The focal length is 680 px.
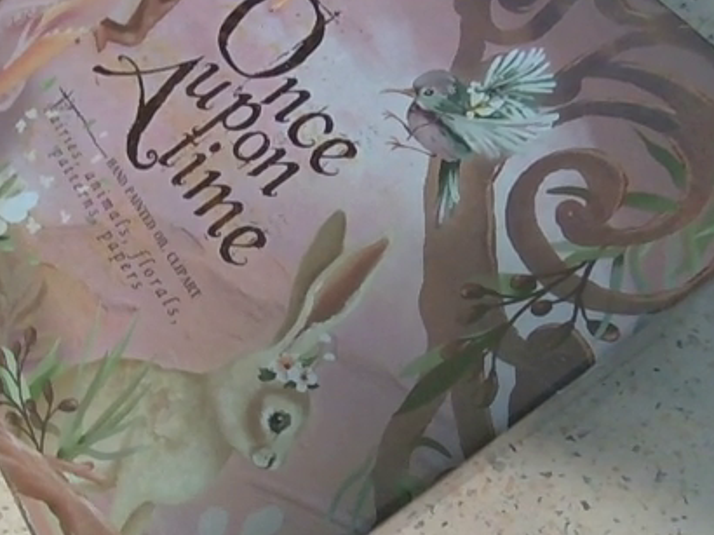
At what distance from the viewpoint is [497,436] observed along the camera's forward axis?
0.418 ft

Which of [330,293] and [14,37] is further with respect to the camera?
[14,37]

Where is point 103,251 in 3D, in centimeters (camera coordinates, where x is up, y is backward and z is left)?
(0.4, -16.0, 5.9)

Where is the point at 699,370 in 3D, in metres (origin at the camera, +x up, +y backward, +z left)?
(-0.031, -0.204, -0.104)

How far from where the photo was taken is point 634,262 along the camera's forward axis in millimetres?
134

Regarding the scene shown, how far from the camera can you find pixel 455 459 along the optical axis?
5.02 inches

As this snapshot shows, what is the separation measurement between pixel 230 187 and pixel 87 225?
3.6 cm

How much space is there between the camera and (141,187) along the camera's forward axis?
16.3 cm

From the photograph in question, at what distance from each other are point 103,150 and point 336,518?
0.10 m

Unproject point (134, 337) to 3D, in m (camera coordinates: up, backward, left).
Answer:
(-0.016, -0.150, 0.049)

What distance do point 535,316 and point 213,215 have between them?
2.94 inches

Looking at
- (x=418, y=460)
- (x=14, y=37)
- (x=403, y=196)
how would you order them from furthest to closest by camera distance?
(x=14, y=37)
(x=403, y=196)
(x=418, y=460)

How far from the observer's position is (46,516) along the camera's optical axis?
0.458 feet

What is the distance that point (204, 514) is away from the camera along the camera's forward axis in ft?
0.44

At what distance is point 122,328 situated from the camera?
0.15 meters

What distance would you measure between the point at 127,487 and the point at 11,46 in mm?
124

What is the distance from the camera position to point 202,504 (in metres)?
0.13

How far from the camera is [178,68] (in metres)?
0.17

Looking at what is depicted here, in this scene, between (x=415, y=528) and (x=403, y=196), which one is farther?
(x=415, y=528)

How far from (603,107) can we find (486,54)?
28 mm

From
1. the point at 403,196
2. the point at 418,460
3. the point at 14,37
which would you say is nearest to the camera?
the point at 418,460

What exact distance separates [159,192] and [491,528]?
0.14 meters
